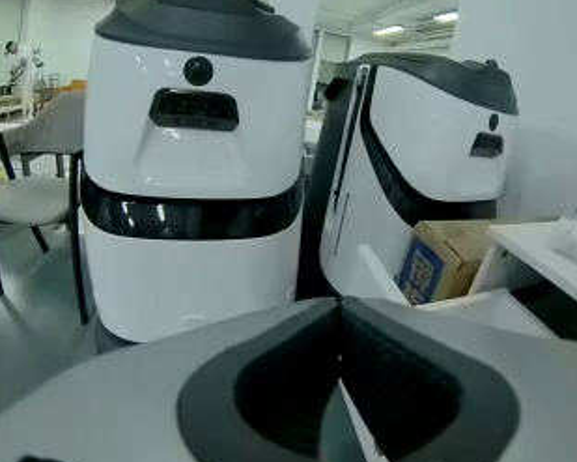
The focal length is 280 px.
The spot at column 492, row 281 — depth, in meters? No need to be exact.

0.42

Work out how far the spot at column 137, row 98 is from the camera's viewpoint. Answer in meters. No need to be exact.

0.46

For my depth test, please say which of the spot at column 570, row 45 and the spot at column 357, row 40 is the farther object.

spot at column 357, row 40

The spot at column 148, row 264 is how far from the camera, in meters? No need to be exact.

0.61

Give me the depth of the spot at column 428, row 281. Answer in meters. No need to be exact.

0.51

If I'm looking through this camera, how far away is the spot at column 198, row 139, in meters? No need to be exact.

0.53

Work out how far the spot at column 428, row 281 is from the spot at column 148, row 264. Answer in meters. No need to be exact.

0.58

